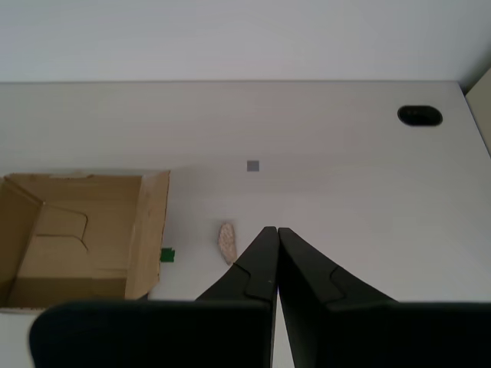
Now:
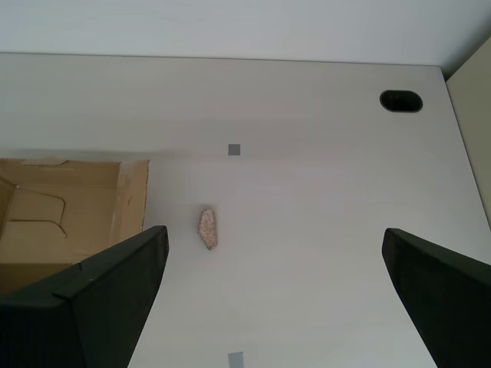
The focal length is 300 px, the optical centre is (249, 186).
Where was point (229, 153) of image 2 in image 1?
[248, 169]
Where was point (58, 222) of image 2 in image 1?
[80, 237]
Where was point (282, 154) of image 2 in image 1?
[301, 166]
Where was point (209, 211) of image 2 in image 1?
[228, 225]
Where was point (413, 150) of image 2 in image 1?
[436, 160]
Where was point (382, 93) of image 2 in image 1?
[399, 109]
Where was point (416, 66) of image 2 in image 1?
[433, 79]
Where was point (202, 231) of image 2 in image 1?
[221, 245]
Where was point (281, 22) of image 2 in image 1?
[297, 41]
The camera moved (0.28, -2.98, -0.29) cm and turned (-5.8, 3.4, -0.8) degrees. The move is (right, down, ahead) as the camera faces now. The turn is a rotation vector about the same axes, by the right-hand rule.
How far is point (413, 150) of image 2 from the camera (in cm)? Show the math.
In image 1: (436, 160)
Lens distortion: small
Corrected for the turn = (436, 160) rotated by (5.8, -3.4, 0.8) degrees = (415, 133)
Disparity in y = 133 − 150 = -17 px
Pixels from centre = 133 − 186 = -53 px
Depth = (focal length × move down − pixels from centre × move ahead) / disparity = (300 × (-2.98) − (-53) × (-0.29)) / (-17) = (-894 − 15.37) / (-17) = -909.37 / (-17) = 53.5 cm
